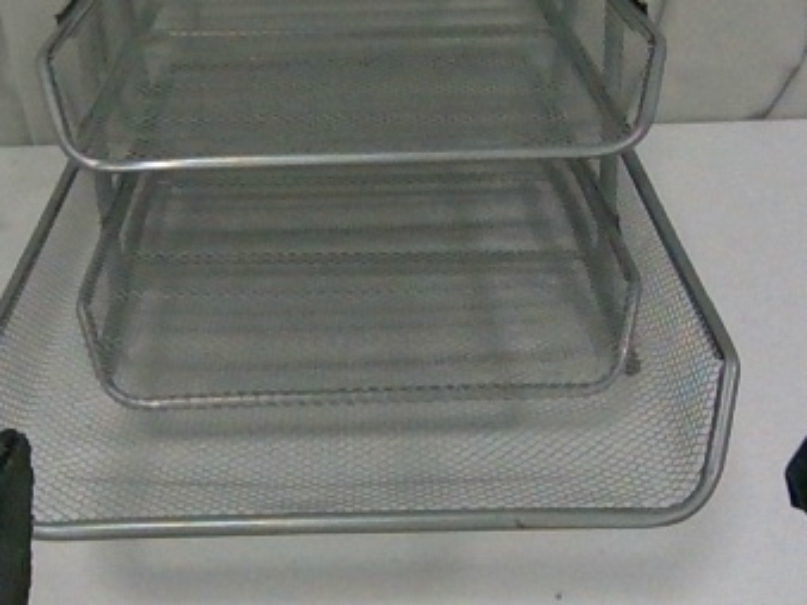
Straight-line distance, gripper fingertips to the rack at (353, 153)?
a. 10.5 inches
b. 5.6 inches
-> a
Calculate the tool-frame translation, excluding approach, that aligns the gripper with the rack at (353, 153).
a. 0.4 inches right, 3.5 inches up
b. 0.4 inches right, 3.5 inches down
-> b
